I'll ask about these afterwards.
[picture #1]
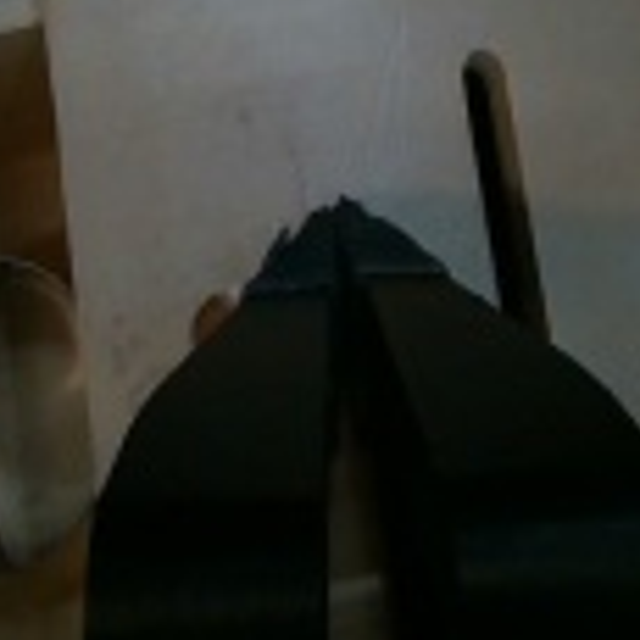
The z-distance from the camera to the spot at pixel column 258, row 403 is 89 mm.
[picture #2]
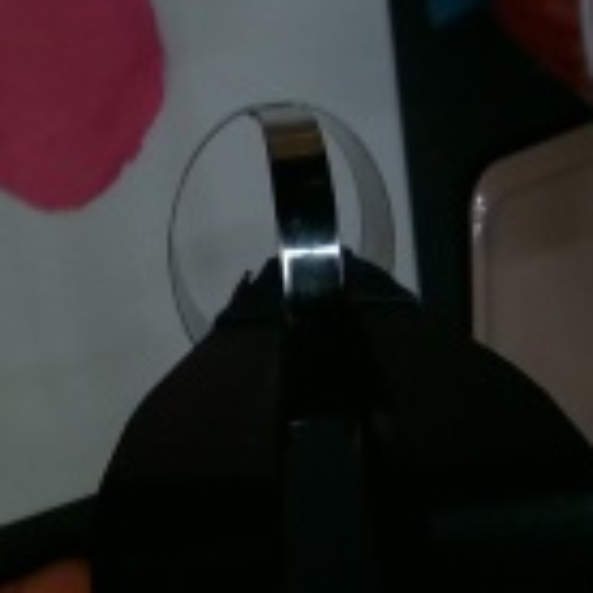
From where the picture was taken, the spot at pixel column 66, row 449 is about 325 mm away.
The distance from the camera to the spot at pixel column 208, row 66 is 292 mm.
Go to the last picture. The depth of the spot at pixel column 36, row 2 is 271 mm.
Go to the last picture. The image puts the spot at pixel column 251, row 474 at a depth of 76 mm.
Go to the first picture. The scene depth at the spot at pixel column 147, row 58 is 137 mm.
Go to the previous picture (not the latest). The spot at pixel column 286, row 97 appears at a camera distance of 141 mm.
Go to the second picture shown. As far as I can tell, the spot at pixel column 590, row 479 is 75 mm from the camera.
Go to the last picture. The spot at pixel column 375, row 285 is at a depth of 120 mm.
